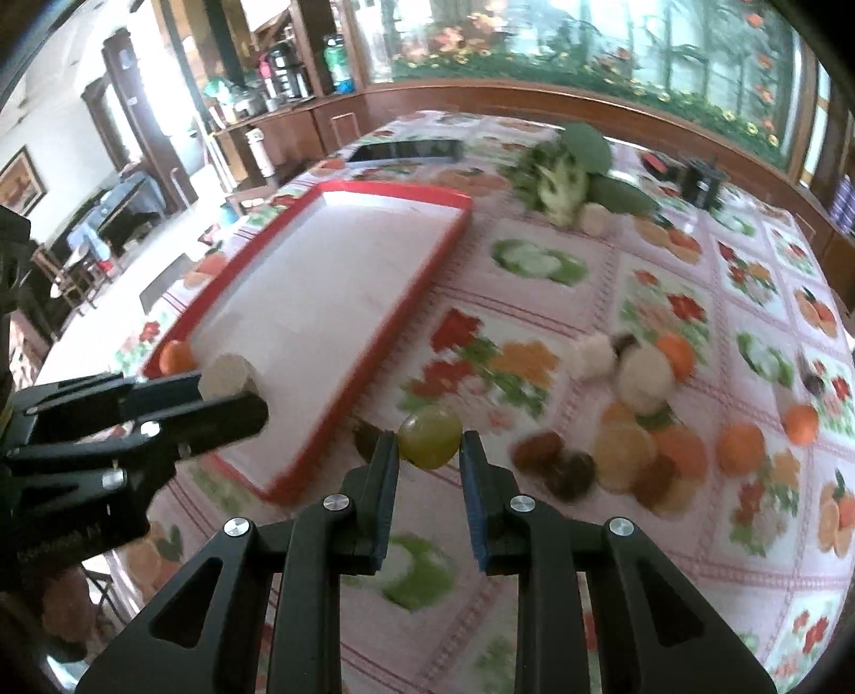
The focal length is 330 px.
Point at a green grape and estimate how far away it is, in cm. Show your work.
Position in the image: (428, 434)
Edge pixels: (413, 463), (447, 408)
Span in pixels = sqrt((447 - 413)^2 + (463 - 408)^2) = 65 px
Real span ≈ 2.4 cm
Distance = focal length * real span / span in pixels = 330 * 2.4 / 65 = 12.2 cm
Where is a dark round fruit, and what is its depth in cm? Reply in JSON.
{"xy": [571, 478], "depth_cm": 14.6}
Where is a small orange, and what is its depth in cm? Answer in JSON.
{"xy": [672, 345], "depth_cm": 16.6}
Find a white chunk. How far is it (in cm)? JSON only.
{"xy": [645, 377], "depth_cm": 16.0}
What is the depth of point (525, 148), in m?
0.40
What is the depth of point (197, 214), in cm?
235.4
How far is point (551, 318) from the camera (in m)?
0.22
